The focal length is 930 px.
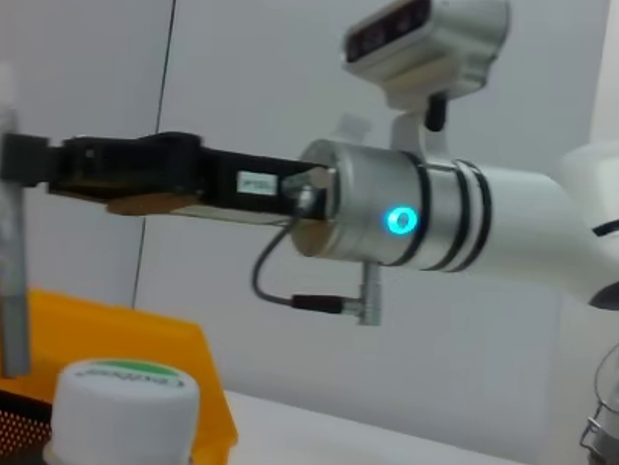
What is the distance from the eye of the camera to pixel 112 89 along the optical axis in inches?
32.31

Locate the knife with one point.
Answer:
(6, 251)

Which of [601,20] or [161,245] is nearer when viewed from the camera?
[601,20]

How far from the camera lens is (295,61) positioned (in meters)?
0.87

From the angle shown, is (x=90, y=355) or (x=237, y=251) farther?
(x=237, y=251)

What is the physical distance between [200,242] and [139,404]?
70.6 centimetres

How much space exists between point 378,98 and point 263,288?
20.8 cm

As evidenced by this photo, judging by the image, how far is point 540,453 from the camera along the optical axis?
831mm

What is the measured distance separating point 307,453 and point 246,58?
1.233ft

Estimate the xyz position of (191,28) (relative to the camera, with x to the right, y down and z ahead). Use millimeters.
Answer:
(-115, -200, 899)

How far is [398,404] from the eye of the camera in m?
0.86

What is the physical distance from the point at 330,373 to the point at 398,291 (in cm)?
9.9

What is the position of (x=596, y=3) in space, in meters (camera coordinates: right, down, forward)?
(0.246, -0.197, 0.813)

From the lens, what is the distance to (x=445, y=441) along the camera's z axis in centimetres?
84.9

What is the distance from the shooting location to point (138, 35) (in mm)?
850

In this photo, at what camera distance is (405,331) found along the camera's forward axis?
0.85 m

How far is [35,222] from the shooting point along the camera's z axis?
73.7 cm

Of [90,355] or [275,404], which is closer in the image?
[90,355]
